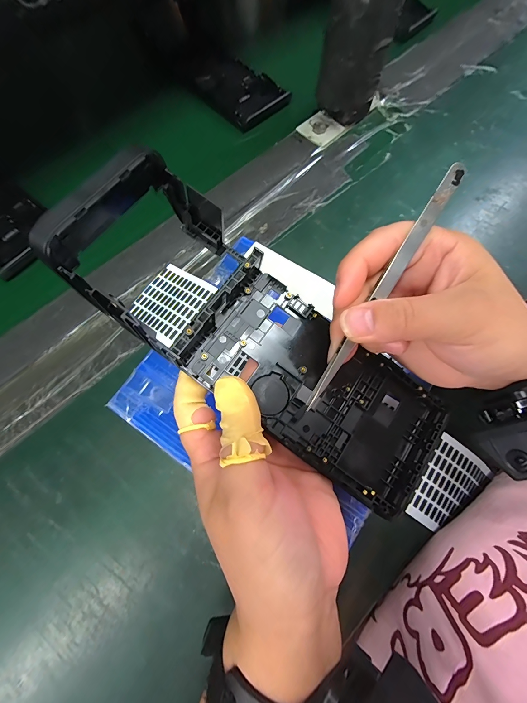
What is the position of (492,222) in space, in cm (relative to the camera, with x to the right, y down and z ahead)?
(23.1, -13.1, 30.3)

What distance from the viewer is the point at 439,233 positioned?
14.2cm

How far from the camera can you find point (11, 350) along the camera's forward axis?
0.829ft

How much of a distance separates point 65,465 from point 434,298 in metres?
0.27

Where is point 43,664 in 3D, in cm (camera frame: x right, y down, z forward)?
(-13.8, 19.7, 18.8)

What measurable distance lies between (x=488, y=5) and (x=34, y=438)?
75.9 centimetres

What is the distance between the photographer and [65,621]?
19.6cm

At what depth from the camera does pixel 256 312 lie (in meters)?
0.17

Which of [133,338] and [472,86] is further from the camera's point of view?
[472,86]

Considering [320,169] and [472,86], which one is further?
[472,86]

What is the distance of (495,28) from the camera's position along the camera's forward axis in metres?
0.41

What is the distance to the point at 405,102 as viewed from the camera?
35.8cm

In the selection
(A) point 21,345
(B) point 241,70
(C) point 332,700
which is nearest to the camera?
(C) point 332,700

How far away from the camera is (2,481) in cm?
22.0

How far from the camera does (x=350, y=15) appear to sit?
0.25 meters

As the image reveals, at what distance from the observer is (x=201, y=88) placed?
352 mm

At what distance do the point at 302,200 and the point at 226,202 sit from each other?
0.255 feet

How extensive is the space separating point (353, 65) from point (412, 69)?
15.8cm

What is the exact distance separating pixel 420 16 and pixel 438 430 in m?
0.55

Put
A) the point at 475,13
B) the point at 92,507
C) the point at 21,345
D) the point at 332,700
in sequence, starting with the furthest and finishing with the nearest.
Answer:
the point at 475,13, the point at 21,345, the point at 92,507, the point at 332,700

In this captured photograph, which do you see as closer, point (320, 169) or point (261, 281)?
point (261, 281)

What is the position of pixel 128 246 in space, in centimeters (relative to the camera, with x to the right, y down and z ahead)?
(-12.9, -10.0, 28.5)

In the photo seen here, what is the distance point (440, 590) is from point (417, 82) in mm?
509
